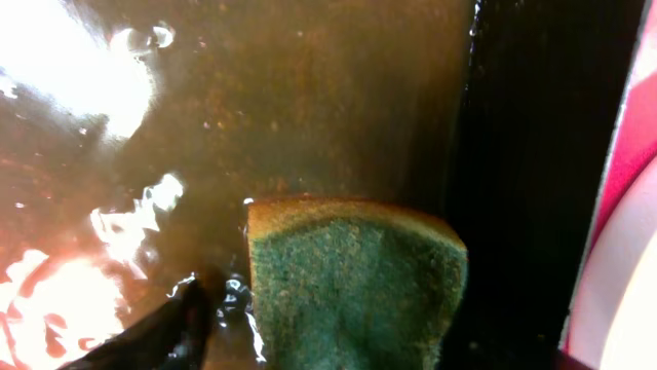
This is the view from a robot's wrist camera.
- Range to the green sponge at (x=354, y=288)? (Unit: meters) A rough figure will do. Number only.
= 0.08
- Q: Based on the wrist camera image, which vertical direction must the end effector shift to point directly at the green sponge at (x=354, y=288)?
= up
